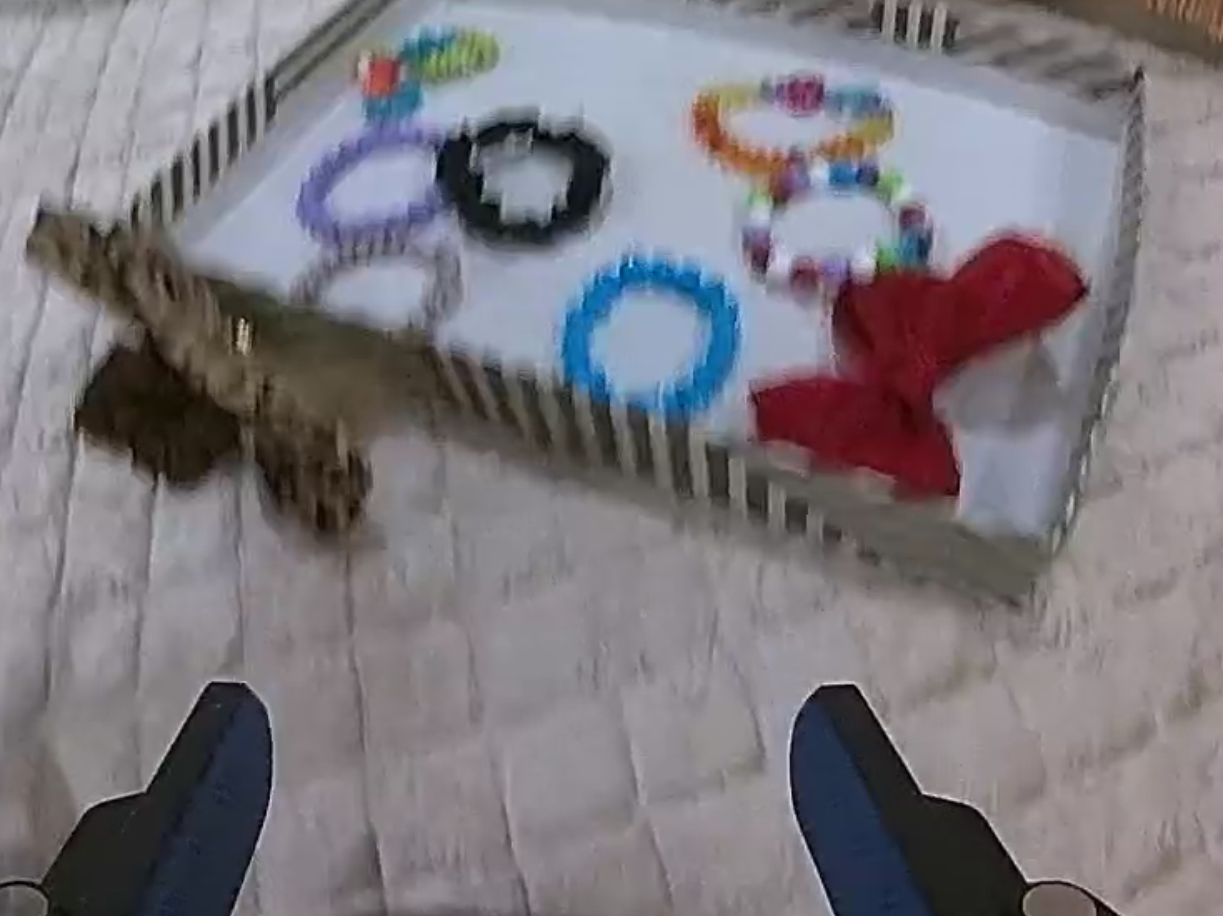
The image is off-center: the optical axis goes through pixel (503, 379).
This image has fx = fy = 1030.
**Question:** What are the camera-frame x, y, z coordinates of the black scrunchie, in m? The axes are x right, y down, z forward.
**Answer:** (-0.015, -0.108, 0.370)

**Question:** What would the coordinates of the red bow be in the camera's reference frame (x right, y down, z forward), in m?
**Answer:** (0.114, -0.032, 0.280)

